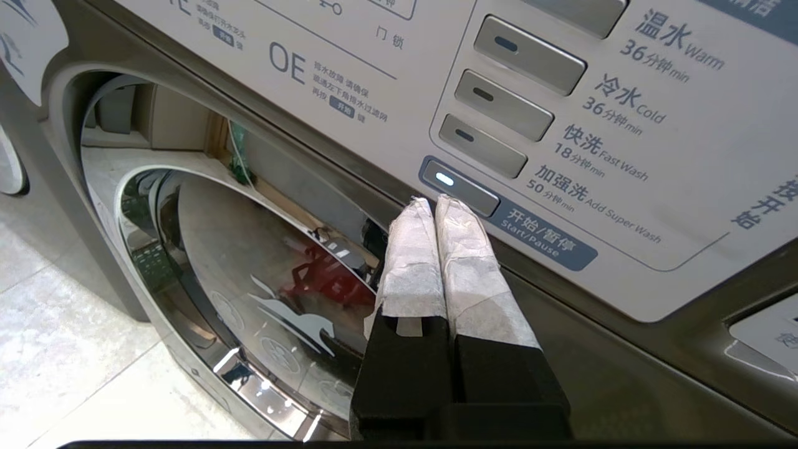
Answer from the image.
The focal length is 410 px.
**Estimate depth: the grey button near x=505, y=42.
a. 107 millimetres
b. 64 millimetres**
a

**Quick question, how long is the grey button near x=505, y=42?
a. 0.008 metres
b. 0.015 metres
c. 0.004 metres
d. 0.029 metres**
d

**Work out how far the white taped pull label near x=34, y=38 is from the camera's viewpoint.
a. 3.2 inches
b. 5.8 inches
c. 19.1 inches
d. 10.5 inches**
d

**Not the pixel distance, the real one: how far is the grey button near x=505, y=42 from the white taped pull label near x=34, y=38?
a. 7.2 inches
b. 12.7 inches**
b

